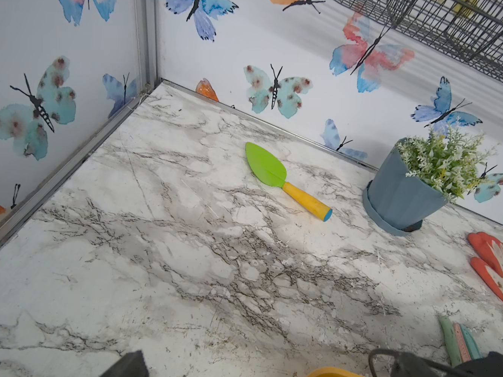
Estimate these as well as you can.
Straight-line range from the fingertips to the yellow handle: 36.9 cm.
